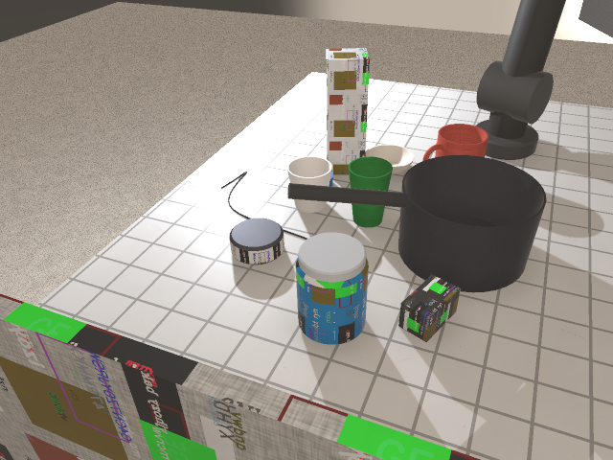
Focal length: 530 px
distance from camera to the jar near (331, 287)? around 0.615m
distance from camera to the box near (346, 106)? around 0.946m
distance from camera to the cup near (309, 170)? around 0.943m
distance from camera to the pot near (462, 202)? around 0.887m
